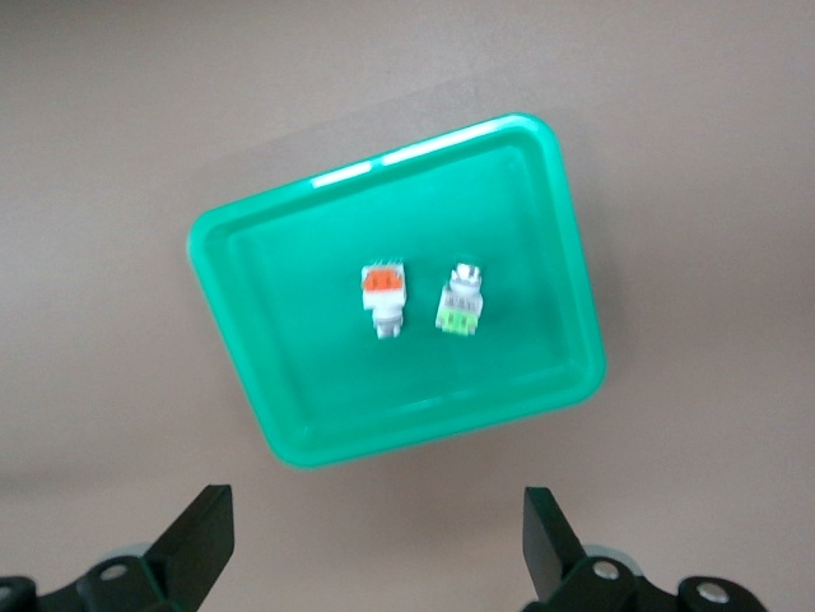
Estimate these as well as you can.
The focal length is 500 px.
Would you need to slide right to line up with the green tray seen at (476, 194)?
yes

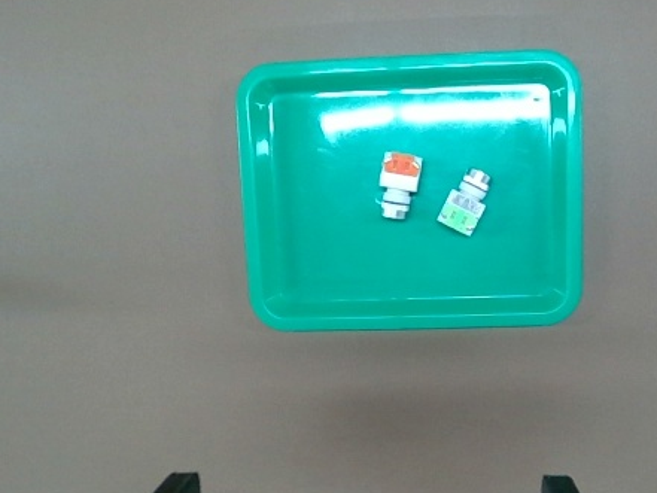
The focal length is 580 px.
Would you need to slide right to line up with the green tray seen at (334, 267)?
no

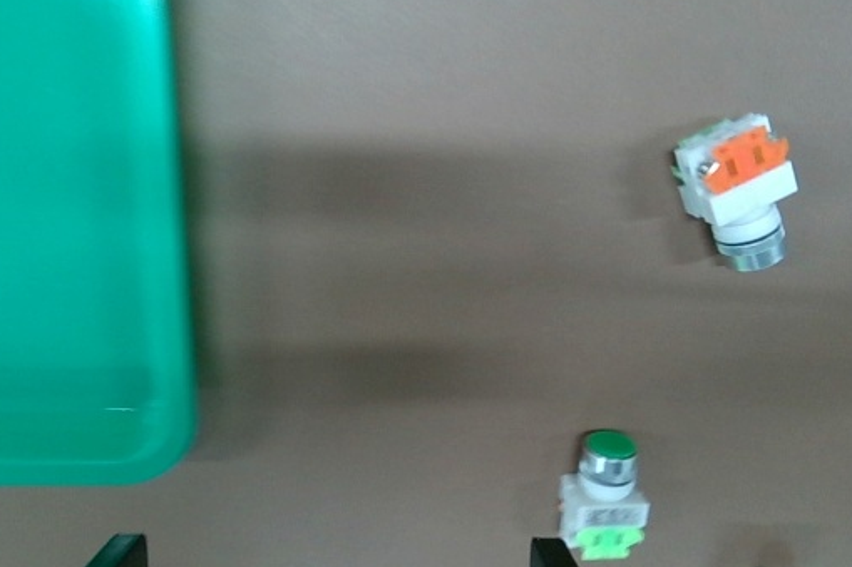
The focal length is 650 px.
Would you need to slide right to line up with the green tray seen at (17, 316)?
no

